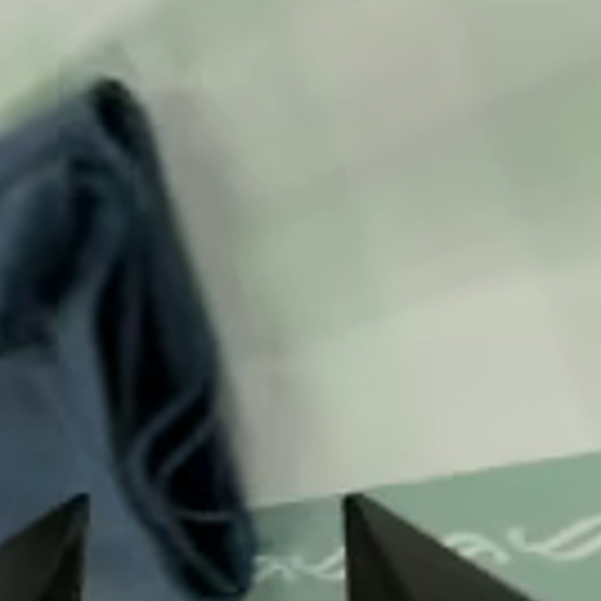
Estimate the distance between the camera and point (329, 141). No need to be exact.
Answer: 257 mm
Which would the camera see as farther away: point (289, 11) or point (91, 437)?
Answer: point (91, 437)
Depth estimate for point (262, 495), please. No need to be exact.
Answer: 301 mm
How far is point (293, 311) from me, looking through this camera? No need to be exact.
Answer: 277 mm
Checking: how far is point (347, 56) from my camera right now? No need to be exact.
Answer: 247 mm
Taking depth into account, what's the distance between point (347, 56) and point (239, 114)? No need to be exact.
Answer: 37 mm
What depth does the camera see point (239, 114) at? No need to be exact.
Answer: 271 mm
